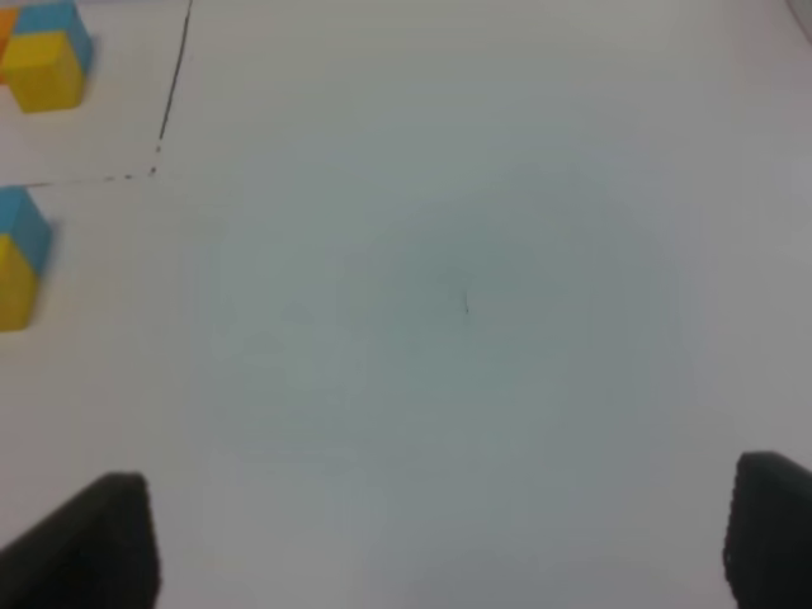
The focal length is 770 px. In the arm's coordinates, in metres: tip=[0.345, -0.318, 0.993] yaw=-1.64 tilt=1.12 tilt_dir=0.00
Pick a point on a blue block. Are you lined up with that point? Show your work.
Blue block: at (27, 230)
Where the gripper would land if it went straight down: below the image
Offset right in the image ≈ -0.239 m
Offset up in the image ≈ 0.278 m
Image right, in the arm's axes = (cos(yaw), sin(yaw)) = (cos(-1.64), sin(-1.64)) = (-0.069, -0.998)
Image up, in the arm's axes = (-sin(yaw), cos(yaw)) = (0.998, -0.069)
Move = offset right × image right + offset up × image up = -0.239 × (-0.069, -0.998) + 0.278 × (0.998, -0.069) = (0.294, 0.219) m
New position = tip + move = (0.345, -0.318) + (0.294, 0.219) = (0.639, -0.099) m
Length of the move = √(0.294² + 0.219²) = 0.367 m
Lined up (within 0.02 m)? 0.367 ≥ 0.02, so no
